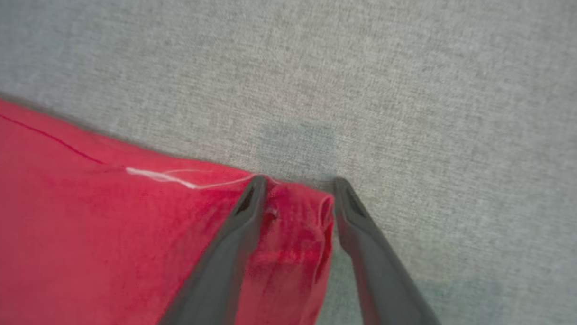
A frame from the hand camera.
How far away from the viewer does pixel (82, 251) sit in centimetres? Return JSON.
Answer:
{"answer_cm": 10.4}
How far away from the viewer does pixel (69, 140) sit in centimetres? Return JSON.
Answer:
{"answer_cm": 10.1}
If I'm looking through this camera, how far away is pixel (112, 40) in centimetres? Return JSON.
Answer:
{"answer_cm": 10.2}
Can you tell how far pixel (495, 9) is from the camera in centimetres? Return JSON.
Answer:
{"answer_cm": 9.6}
Estimate how far from the lens pixel (329, 33) is. (in centimetres) Return JSON.
Answer:
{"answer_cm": 9.8}
What's the depth to pixel (224, 202) in centimetres? Return JSON.
Answer:
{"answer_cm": 10.1}
What distance separates pixel (364, 37) from the camera in centimetres? Return JSON.
Answer:
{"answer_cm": 9.8}
